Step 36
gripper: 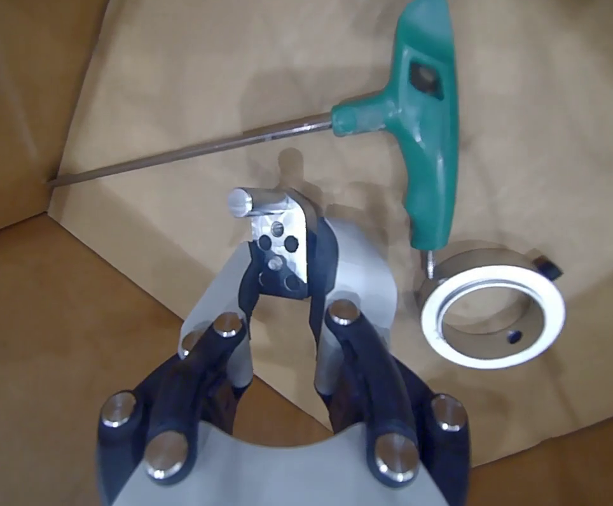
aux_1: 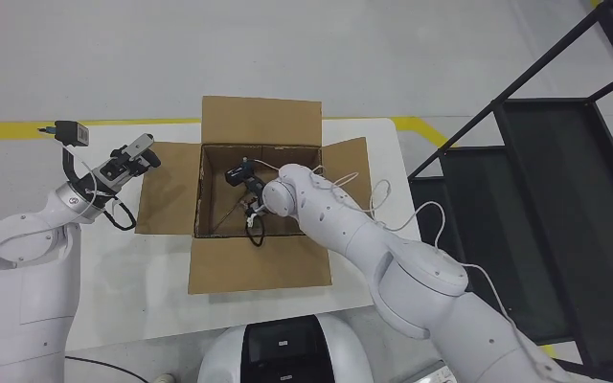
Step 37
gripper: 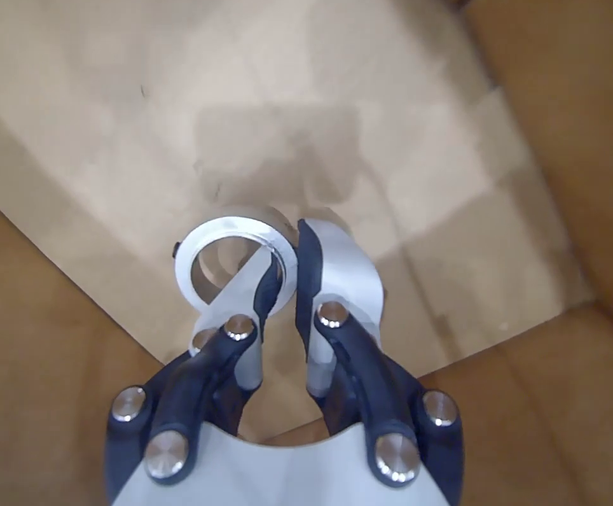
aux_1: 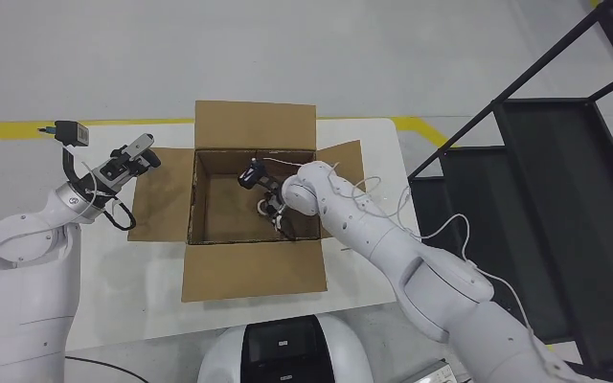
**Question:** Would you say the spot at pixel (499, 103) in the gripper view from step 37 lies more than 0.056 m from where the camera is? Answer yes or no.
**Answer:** yes

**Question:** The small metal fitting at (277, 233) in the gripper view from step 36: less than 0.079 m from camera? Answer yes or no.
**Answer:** no

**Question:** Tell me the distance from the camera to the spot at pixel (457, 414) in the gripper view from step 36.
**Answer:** 0.068 m

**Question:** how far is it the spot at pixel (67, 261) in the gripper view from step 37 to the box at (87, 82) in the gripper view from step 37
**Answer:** 0.094 m

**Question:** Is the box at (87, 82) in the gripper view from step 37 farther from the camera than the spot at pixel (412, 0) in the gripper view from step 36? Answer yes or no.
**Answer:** yes

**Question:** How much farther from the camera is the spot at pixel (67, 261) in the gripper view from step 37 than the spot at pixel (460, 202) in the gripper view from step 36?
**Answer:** 0.044 m

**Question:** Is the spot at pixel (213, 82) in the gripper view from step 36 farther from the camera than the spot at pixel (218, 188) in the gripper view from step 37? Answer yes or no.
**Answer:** no

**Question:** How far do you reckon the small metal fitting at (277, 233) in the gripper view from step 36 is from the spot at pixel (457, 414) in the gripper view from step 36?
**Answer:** 0.076 m

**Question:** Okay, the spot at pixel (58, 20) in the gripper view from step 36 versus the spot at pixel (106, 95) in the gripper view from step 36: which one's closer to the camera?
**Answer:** the spot at pixel (58, 20) in the gripper view from step 36

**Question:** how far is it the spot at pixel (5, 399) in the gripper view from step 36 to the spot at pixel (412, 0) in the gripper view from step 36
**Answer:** 0.207 m

